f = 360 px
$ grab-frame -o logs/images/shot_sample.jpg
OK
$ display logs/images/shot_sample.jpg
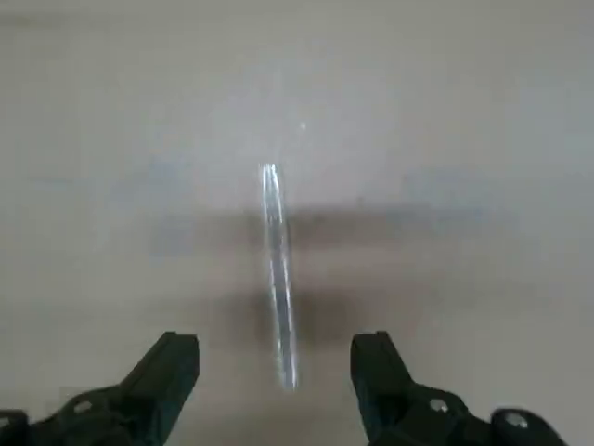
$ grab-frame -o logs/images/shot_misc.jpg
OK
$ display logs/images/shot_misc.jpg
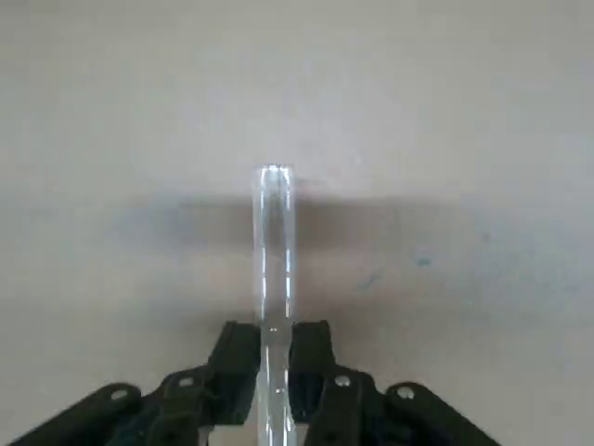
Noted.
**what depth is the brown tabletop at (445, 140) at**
7.9 inches.

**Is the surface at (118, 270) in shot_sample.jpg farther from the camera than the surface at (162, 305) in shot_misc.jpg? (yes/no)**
Yes.

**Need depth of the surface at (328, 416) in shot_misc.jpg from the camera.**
3.3 inches.

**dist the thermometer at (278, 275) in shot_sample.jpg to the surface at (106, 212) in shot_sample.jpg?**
5.6 inches.

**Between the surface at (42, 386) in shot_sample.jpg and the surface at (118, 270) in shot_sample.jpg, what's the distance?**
4.6 inches.

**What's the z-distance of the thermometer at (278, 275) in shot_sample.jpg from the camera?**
11.2 inches.

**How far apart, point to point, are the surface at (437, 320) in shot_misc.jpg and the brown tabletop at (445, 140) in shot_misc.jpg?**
4.1 inches.

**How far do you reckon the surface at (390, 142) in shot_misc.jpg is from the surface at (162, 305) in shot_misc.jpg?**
6.3 inches.

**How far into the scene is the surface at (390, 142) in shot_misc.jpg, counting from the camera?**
7.9 inches.

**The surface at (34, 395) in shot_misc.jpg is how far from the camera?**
8.4 inches.

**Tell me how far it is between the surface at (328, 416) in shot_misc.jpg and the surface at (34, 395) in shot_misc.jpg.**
8.7 inches.

